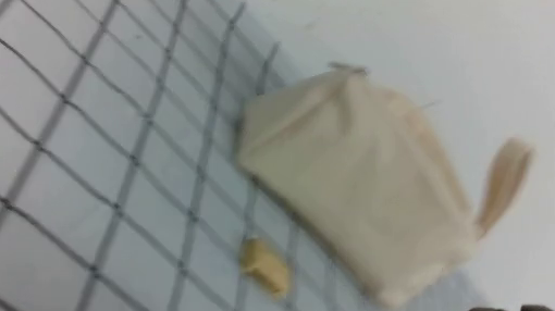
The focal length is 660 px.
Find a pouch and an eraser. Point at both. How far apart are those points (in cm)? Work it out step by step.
Pouch: pixel (358, 182), depth: about 45.7 cm
Eraser: pixel (266, 268), depth: about 41.2 cm
Offset across the image: about 8.5 cm
Depth offset = 45.7 - 41.2 = 4.5 cm
Distance = sqrt(offset across the image^2 + depth offset^2) = sqrt(8.5^2 + 4.5^2) = 9.6 cm
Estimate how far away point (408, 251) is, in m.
0.50
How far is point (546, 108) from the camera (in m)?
0.66
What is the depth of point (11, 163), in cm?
28.6
